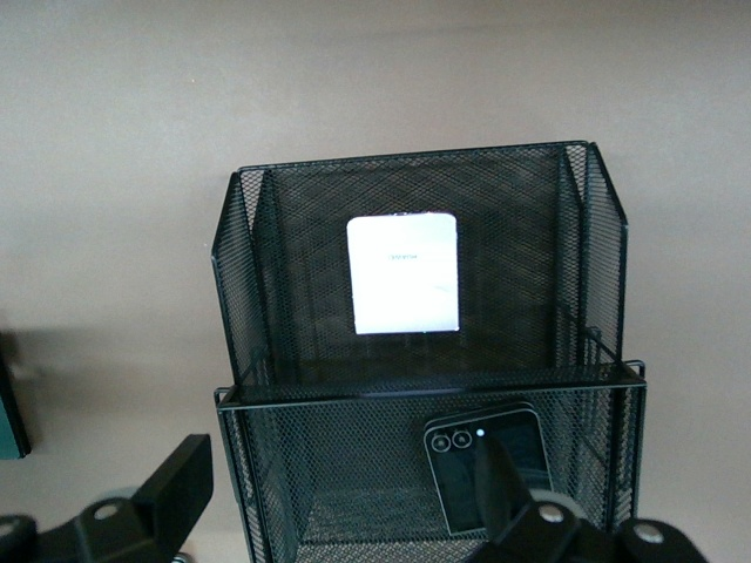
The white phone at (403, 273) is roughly 2.9 inches across.
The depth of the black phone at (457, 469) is 11.3 inches.
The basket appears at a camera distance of 14.6 inches.
